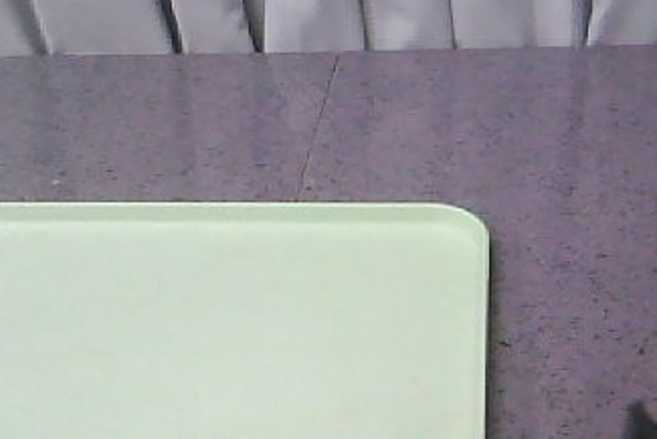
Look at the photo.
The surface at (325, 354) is 0.000 meters above the work surface.
